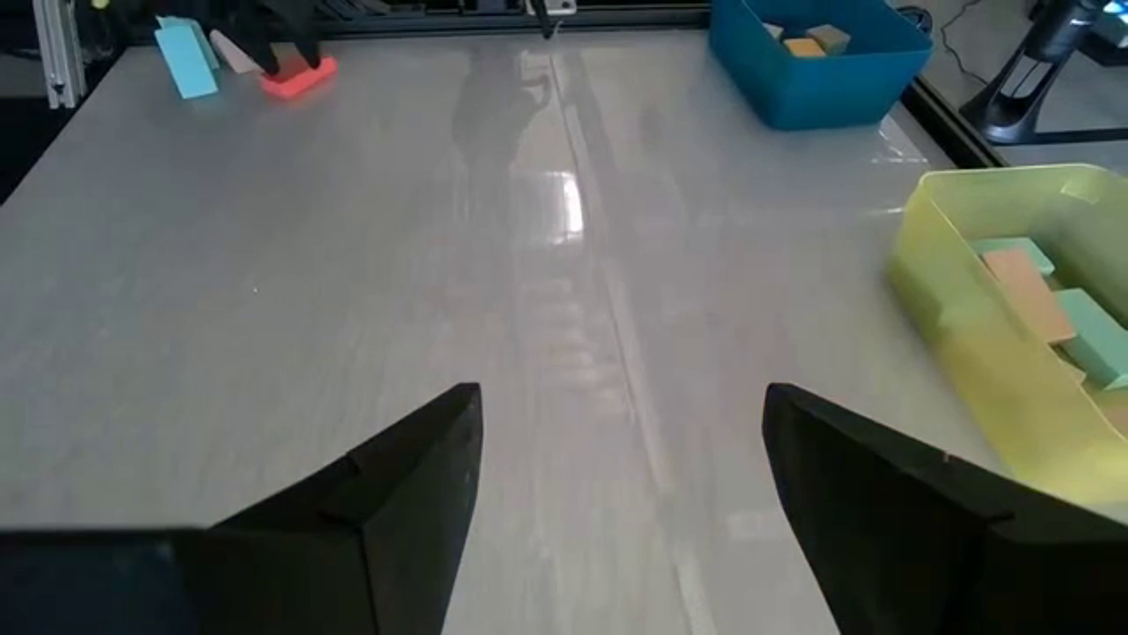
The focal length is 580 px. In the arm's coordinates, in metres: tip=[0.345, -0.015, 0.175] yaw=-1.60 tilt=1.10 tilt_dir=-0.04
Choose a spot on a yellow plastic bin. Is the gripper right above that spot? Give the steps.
Yellow plastic bin: at (1054, 203)
Spot straight below the gripper: below the image
Gap right in the image ~ 0.304 m
Gap up in the image ~ 0.236 m
Image right, in the arm's axes = (cos(yaw), sin(yaw)) = (cos(-1.60), sin(-1.60)) = (-0.029, -1.000)
Image up, in the arm's axes = (-sin(yaw), cos(yaw)) = (1.000, -0.029)
Move = gap right * image right + gap up * image up = 0.304 * (-0.029, -1.000) + 0.236 * (1.000, -0.029) = (0.227, -0.311) m
New position = tip + move = (0.345, -0.015) + (0.227, -0.311) = (0.572, -0.326) m
Length of the move = sqrt(0.227**2 + (-0.311)**2) = 0.385 m
Lined up (within 0.02 m)? 0.385 >= 0.02, so no
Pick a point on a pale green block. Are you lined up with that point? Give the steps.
Pale green block: at (1098, 346)
Spot straight below the gripper: below the image
Gap right in the image ~ 0.296 m
Gap up in the image ~ 0.145 m
Image right, in the arm's axes = (cos(yaw), sin(yaw)) = (cos(-1.60), sin(-1.60)) = (-0.029, -1.000)
Image up, in the arm's axes = (-sin(yaw), cos(yaw)) = (1.000, -0.029)
Move = gap right * image right + gap up * image up = 0.296 * (-0.029, -1.000) + 0.145 * (1.000, -0.029) = (0.136, -0.300) m
New position = tip + move = (0.345, -0.015) + (0.136, -0.300) = (0.481, -0.315) m
Length of the move = sqrt(0.136**2 + (-0.300)**2) = 0.329 m
Lined up (within 0.02 m)? 0.329 >= 0.02, so no
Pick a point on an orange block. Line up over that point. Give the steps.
Orange block: at (1012, 265)
Spot straight below the gripper: below the image
Gap right in the image ~ 0.266 m
Gap up in the image ~ 0.196 m
Image right, in the arm's axes = (cos(yaw), sin(yaw)) = (cos(-1.60), sin(-1.60)) = (-0.029, -1.000)
Image up, in the arm's axes = (-sin(yaw), cos(yaw)) = (1.000, -0.029)
Move = gap right * image right + gap up * image up = 0.266 * (-0.029, -1.000) + 0.196 * (1.000, -0.029) = (0.188, -0.272) m
New position = tip + move = (0.345, -0.015) + (0.188, -0.272) = (0.533, -0.287) m
Length of the move = sqrt(0.188**2 + (-0.272)**2) = 0.331 m
Lined up before moving (within 0.02 m)? 0.331 >= 0.02, so no
